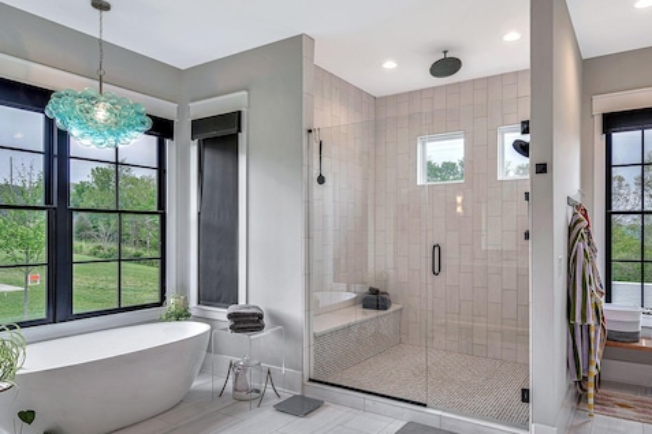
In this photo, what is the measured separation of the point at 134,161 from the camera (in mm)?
4235

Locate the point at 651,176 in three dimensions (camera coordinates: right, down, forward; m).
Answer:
(2.82, -0.35, 3.58)

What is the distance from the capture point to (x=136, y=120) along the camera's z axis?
3235 millimetres

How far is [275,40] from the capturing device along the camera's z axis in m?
3.78

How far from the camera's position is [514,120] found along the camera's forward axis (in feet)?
12.0

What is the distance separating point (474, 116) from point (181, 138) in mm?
2801

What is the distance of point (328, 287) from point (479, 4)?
2.42 m

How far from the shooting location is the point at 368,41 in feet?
12.2

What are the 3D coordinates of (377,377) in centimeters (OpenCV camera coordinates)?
(43, 130, 347)

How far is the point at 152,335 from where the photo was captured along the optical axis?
12.4ft

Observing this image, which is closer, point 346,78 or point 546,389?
point 546,389

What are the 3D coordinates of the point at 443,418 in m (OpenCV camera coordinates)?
(0.79, 1.34, 2.82)

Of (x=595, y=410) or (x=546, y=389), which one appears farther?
(x=595, y=410)

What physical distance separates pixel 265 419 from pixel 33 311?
1.96 metres

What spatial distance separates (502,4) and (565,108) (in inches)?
33.5

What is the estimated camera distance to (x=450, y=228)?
3.41 metres

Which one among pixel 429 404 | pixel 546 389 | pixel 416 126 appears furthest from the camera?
pixel 416 126

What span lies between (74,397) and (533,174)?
3.04 m

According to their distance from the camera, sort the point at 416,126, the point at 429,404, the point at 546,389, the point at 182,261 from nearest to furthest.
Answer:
1. the point at 546,389
2. the point at 429,404
3. the point at 416,126
4. the point at 182,261

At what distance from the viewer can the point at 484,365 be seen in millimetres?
3406

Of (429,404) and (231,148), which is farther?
(231,148)

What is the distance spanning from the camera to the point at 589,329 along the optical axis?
2791mm

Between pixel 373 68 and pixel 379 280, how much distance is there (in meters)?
2.12
